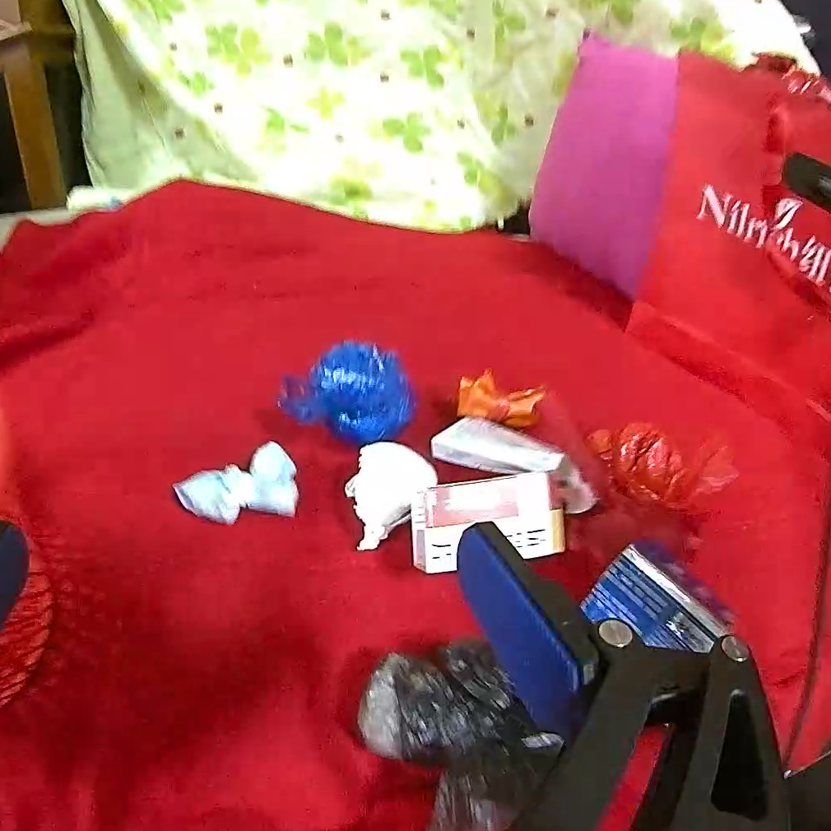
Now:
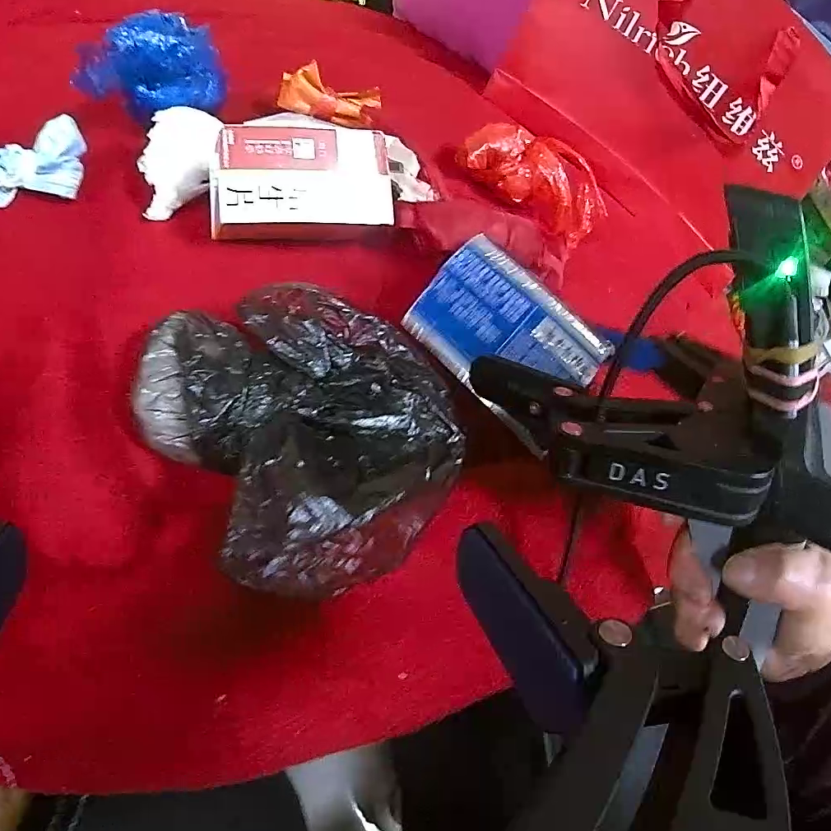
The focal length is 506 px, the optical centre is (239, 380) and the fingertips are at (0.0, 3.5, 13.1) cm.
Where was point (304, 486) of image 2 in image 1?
[486, 794]
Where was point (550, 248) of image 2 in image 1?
[689, 526]
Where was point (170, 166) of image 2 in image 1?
[378, 507]
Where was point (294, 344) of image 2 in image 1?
[484, 685]
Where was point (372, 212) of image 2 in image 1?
[545, 545]
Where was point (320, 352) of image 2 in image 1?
[503, 690]
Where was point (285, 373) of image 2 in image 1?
[477, 706]
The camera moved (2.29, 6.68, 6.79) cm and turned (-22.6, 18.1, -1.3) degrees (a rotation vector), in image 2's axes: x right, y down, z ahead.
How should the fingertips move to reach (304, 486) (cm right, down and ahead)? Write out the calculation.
Match in image 1: (486, 794)
Lens distortion: too large to triangulate
Depth ≈ 13.9 cm
Right of the camera = (x - centre x) · depth / focal length = (304 - 239) · 13.9 / 506 = 1.8 cm
Down from the camera = (y - centre y) · depth / focal length = (486 - 380) · 13.9 / 506 = 2.9 cm
From the fingertips = (right, down, depth) - fingertips = (1.8, 2.9, 13.9) - (0.0, 3.5, 13.1) = (1.8, -0.6, 0.8) cm
Would closing now pinch that exact spot? maybe
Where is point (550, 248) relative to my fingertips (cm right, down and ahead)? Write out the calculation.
Match in image 1: (689, 526)
Lens distortion: too large to triangulate
Depth ≈ 24.5 cm
Right of the camera ≈ 17.9 cm
Down from the camera ≈ -7.7 cm
From the fingertips = (right, down, depth) - fingertips = (17.9, -7.7, 24.5) - (0.0, 3.5, 13.1) = (17.9, -11.2, 11.4) cm
Would closing now pinch that exact spot? no
